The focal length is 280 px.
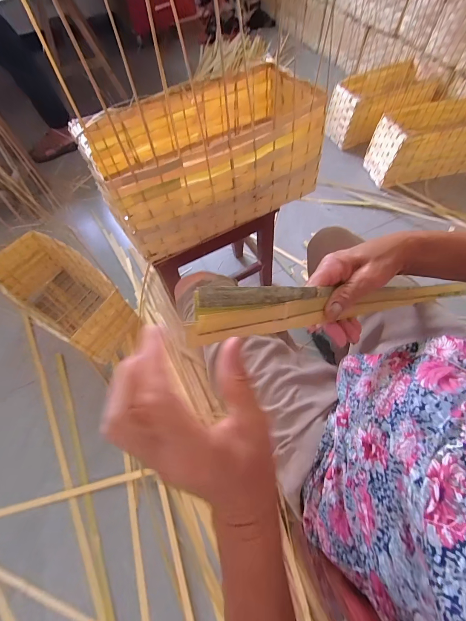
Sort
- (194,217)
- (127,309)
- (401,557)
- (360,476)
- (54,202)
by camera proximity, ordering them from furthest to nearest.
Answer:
1. (54,202)
2. (127,309)
3. (194,217)
4. (360,476)
5. (401,557)

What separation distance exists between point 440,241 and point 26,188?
4.986 ft

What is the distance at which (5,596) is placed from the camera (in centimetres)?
65.5

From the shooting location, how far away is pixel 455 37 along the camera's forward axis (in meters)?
1.071

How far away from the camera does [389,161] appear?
1.069 meters

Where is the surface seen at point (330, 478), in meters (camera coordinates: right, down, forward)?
(0.111, 0.192, 0.315)

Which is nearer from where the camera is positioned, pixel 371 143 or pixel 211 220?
pixel 211 220

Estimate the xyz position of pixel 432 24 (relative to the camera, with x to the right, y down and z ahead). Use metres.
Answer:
(0.808, -1.156, 1.114)

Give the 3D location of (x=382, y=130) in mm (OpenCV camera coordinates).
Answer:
(584, -702, 1078)

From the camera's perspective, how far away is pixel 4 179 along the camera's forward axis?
3.723 ft

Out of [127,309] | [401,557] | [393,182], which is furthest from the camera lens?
[393,182]

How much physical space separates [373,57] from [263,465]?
6.515ft

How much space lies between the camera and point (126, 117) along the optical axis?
0.510 metres

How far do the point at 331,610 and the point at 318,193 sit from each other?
1.239m

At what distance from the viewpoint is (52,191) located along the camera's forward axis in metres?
1.280

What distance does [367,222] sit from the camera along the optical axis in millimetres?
1079

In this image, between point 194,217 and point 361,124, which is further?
point 361,124

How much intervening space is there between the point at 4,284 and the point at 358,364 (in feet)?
3.489

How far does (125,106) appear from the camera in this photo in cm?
49.4

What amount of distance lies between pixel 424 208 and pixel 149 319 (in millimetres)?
1112

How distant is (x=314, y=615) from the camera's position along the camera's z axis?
0.571 meters

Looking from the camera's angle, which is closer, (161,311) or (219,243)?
(219,243)

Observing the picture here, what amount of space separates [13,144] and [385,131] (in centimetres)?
150.5
